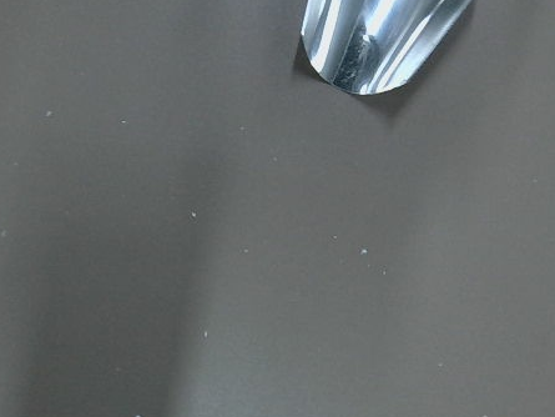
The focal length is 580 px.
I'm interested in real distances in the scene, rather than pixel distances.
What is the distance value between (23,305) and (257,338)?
137 millimetres

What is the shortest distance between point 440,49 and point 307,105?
0.090m

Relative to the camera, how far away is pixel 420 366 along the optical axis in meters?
0.345

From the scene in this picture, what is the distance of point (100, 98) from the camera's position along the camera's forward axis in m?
0.343

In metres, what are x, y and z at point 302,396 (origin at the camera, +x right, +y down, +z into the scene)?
(0.015, 0.110, 0.342)

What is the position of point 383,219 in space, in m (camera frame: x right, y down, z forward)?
(0.064, 0.006, 0.347)

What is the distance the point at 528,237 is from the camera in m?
0.349

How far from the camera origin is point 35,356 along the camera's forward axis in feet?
1.107

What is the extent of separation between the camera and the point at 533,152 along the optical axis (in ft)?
1.151

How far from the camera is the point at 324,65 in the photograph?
1.104 ft

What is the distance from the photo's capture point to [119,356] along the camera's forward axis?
0.339 m

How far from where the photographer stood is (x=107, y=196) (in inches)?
13.45

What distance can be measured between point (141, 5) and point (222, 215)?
5.32 inches

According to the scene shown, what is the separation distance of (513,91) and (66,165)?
27.4cm

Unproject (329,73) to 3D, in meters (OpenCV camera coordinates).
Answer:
(0.031, -0.080, 0.337)

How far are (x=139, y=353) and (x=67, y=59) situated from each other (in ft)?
0.586

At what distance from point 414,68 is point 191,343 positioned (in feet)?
0.679

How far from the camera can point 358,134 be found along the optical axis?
1.142 feet
